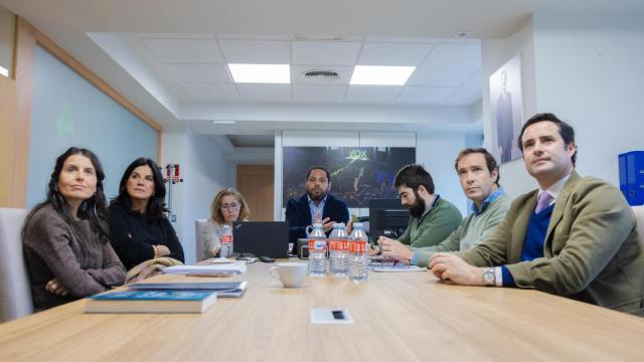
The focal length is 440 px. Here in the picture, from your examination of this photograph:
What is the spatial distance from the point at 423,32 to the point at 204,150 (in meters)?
5.01

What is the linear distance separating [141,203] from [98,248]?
0.87 metres

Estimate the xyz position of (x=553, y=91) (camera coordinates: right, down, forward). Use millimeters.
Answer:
(1572, -611, 2957)

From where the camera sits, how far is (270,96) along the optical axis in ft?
18.1

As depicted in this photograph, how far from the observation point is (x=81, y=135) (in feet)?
12.8

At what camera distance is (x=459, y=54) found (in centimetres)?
423

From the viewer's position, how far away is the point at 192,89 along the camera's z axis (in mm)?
5312

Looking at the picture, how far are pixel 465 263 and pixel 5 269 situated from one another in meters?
1.49

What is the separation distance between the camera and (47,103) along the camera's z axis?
11.1 ft

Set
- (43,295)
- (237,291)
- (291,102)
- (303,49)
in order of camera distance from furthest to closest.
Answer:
1. (291,102)
2. (303,49)
3. (43,295)
4. (237,291)

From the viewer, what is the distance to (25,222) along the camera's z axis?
159cm

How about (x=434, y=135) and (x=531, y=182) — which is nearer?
(x=531, y=182)

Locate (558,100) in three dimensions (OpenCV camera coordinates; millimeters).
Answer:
(1599, -547, 2943)

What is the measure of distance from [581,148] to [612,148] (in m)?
0.22

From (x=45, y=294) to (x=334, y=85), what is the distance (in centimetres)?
401

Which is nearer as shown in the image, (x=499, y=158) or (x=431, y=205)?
(x=431, y=205)

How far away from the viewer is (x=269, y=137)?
817cm

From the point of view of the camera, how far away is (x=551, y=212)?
5.14 feet

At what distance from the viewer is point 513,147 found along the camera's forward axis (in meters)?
3.18

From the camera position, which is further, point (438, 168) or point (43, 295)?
point (438, 168)

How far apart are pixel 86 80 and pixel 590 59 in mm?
4121

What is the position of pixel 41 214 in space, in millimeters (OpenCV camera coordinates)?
(-1056, 127, 1644)

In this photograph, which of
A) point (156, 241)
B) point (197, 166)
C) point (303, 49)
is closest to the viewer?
point (156, 241)
